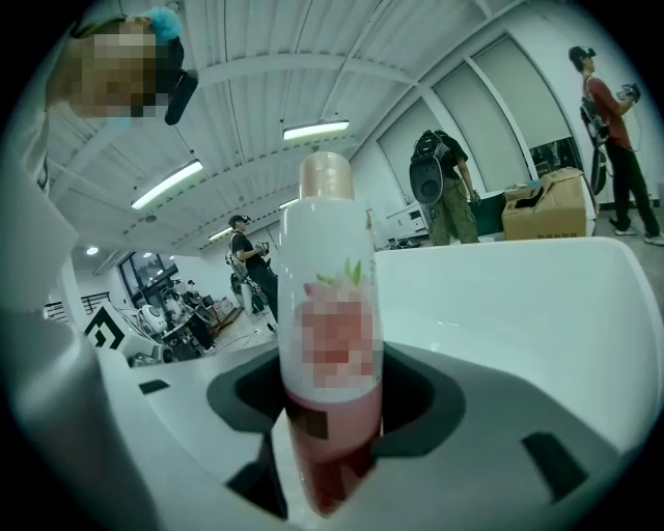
Find the distance between the spot at pixel (382,183) and the camera.
Options: 0.89 m | 1.85 m | 0.43 m | 3.81 m
Answer:
3.81 m
Find the distance between the spot at pixel (248,335) and the spot at pixel (194,218).
Options: 6.60 m | 3.29 m
Answer:
3.29 m
Depth reading at the spot at pixel (338,147)?
Options: 0.83 m | 1.66 m | 3.32 m
Answer:
3.32 m
